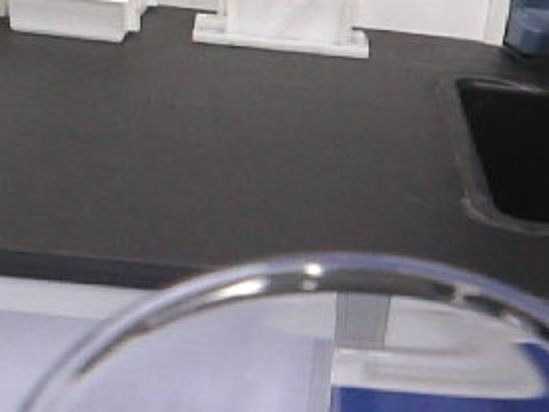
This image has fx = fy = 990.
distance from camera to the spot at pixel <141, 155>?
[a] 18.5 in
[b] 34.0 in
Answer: b
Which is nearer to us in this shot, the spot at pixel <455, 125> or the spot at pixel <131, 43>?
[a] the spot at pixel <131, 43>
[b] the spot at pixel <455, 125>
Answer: b
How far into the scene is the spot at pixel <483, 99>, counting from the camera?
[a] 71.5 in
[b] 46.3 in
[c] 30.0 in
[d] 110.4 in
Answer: b
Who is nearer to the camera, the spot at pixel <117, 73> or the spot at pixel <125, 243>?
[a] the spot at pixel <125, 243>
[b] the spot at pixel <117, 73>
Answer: a
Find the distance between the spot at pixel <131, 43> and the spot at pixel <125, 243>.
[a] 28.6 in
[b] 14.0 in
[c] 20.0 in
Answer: c
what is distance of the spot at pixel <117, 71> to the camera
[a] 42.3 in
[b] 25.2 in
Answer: a
